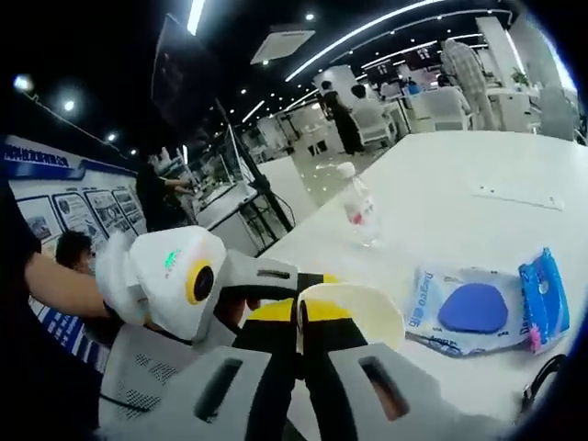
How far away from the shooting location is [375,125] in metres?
2.564

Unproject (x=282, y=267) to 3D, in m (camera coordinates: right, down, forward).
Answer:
(-0.012, 0.041, 0.156)

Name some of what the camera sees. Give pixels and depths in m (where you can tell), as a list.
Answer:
- cup (363, 308)
- blue packet (544, 295)
- white table (459, 201): 0.333 m
- clear plastic bottle (360, 208)
- black cable (534, 386)

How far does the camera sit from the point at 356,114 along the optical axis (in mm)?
2689

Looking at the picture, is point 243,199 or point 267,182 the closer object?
point 243,199

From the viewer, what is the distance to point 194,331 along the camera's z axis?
0.091m

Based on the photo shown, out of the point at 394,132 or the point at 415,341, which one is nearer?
the point at 415,341

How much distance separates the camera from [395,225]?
395 mm

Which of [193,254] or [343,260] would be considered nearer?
[193,254]

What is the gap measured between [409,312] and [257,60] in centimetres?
357.8

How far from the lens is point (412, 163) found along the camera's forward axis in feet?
1.963

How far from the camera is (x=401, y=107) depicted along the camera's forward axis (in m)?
2.624

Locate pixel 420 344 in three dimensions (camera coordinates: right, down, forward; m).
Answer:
(0.159, 0.164, 0.174)

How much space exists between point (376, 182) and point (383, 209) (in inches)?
7.05

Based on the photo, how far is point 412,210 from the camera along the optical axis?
1.329 feet

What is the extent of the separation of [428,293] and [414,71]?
3265 millimetres

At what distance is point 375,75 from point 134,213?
5499mm

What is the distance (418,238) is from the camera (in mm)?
328
